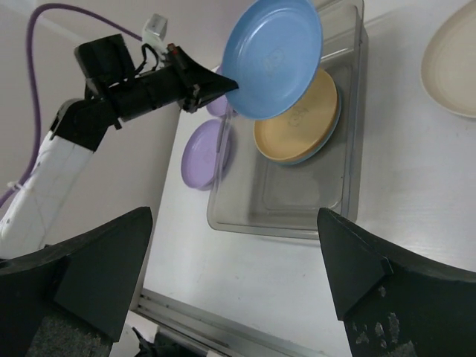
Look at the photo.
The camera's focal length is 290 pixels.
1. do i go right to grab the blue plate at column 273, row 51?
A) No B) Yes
B)
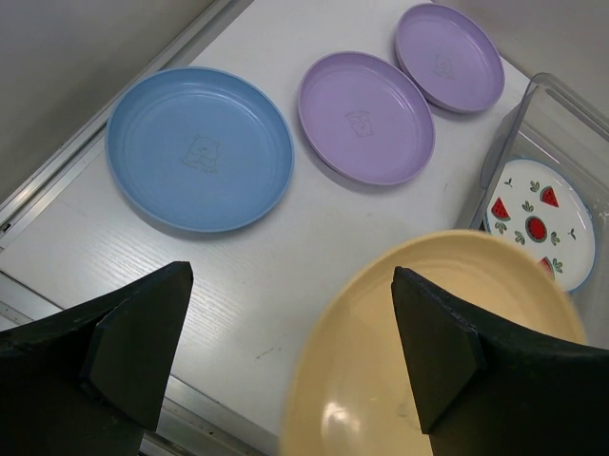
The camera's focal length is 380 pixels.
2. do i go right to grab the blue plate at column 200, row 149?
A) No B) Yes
A)
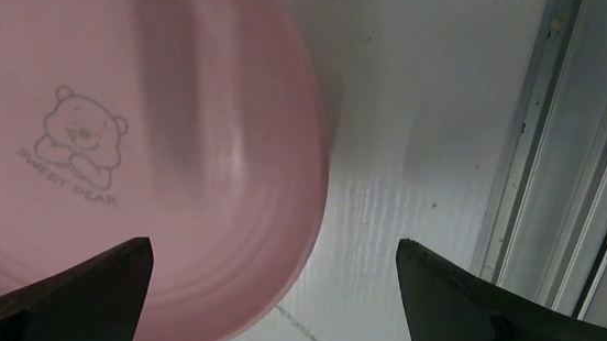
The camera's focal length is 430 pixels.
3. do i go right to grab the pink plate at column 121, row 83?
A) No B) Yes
A)
